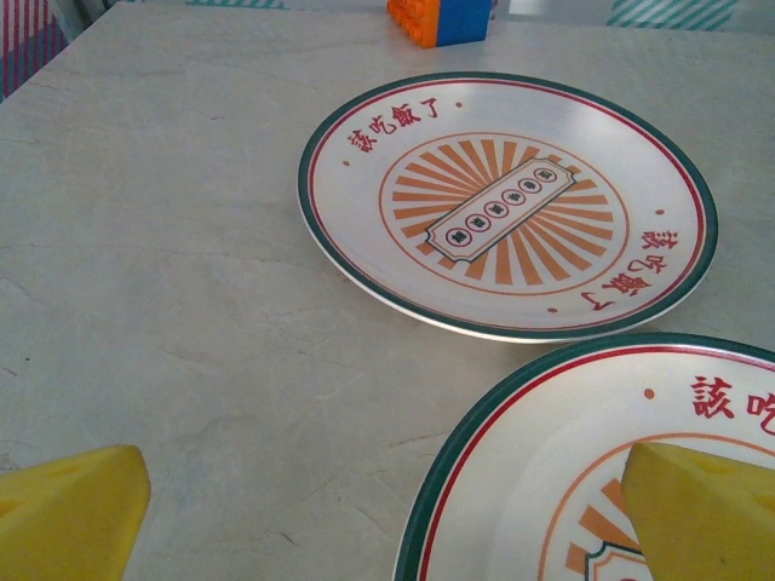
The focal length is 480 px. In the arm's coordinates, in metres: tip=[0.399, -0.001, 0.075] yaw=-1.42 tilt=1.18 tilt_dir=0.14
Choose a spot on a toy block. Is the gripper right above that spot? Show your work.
Toy block: at (443, 17)
Spot straight below the gripper: (378, 545)
Gap right in the image ~ 0.044 m
Gap up in the image ~ 0.310 m
Image right, in the arm's axes = (cos(yaw), sin(yaw)) = (cos(-1.42), sin(-1.42)) = (0.150, -0.989)
Image up, in the arm's axes = (-sin(yaw), cos(yaw)) = (0.989, 0.150)
Move = gap right * image right + gap up * image up = 0.044 * (0.150, -0.989) + 0.310 * (0.989, 0.150) = (0.313, 0.003) m
Goal = tip + move = (0.399, -0.001) + (0.313, 0.003) = (0.712, 0.002) m
Length of the move = sqrt(0.313**2 + 0.003**2) = 0.313 m
Lined up (within 0.02 m)? 0.313 >= 0.02, so no
